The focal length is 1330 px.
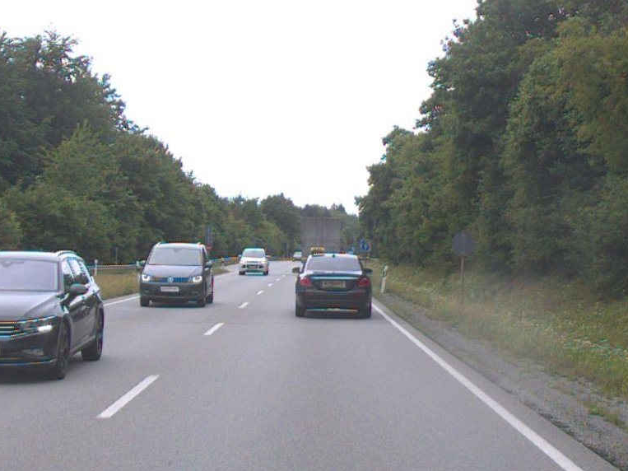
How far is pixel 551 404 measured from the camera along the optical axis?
13.8 m

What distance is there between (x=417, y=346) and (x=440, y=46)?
26684mm

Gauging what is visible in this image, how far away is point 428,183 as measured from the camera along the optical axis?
223ft

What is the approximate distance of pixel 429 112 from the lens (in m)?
71.5

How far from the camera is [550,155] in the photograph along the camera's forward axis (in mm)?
37644

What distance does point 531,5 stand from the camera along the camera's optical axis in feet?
153

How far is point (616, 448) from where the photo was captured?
10.7 meters

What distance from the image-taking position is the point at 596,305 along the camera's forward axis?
30999mm

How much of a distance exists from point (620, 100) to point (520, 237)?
71.4ft

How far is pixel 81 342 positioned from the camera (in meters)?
17.1

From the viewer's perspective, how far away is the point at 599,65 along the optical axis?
1941 centimetres

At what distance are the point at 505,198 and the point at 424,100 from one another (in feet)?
88.0

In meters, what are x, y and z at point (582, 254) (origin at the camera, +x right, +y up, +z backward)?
(6.64, -0.44, -32.79)

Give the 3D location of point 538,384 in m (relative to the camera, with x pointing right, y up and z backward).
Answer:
(2.72, -1.72, -15.99)

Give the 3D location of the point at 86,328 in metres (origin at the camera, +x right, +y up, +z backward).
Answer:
(-2.96, -1.15, -17.35)

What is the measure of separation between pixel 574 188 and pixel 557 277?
8036mm
